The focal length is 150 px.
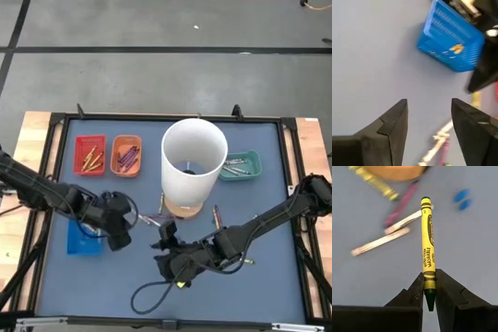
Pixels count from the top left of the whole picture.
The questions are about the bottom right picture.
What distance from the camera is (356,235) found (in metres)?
0.20

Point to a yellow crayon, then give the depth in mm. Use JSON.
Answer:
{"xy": [427, 244], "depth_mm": 103}

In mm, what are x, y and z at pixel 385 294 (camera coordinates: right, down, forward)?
(-40, 60, 196)

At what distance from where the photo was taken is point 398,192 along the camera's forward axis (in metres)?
0.23

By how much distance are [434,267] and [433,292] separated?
0.062 ft

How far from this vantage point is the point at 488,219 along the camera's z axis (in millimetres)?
258

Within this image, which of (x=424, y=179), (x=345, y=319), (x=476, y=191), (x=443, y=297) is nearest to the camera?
(x=345, y=319)

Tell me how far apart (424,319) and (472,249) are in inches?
5.07

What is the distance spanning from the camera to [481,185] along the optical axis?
0.27 meters

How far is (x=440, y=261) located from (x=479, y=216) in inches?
4.18

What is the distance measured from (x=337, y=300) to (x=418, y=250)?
125mm

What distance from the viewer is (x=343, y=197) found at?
0.665 feet

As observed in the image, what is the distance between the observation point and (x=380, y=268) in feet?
0.66

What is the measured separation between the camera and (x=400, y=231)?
0.682 ft

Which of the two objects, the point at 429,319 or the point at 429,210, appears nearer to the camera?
the point at 429,210

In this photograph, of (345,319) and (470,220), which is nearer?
(345,319)

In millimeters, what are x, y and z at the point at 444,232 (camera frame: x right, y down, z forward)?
(45, -25, 233)

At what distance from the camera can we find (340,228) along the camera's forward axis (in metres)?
0.20
